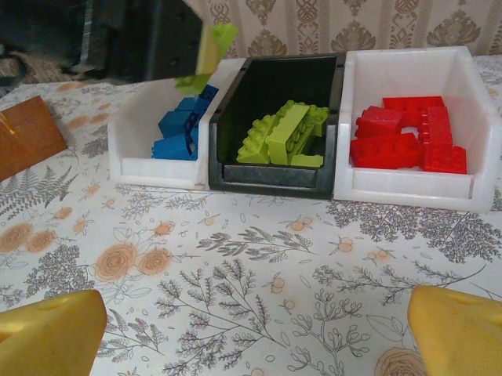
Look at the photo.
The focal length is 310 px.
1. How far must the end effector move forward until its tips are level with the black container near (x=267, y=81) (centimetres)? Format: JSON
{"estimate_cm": 34.2}
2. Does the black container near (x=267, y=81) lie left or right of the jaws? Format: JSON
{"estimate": "right"}
